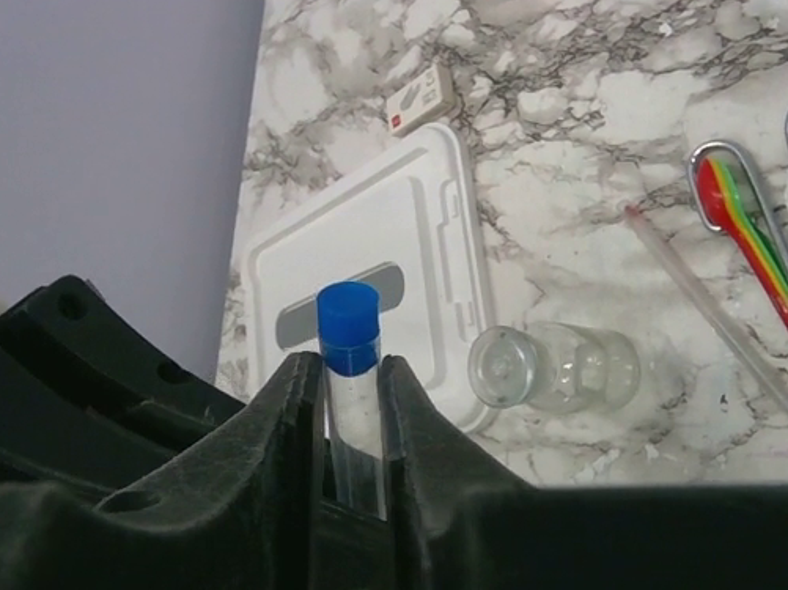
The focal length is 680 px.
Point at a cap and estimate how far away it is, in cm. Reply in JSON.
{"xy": [348, 323], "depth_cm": 13.6}
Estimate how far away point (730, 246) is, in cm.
32.7
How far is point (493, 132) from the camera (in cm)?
45.2
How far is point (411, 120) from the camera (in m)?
0.49
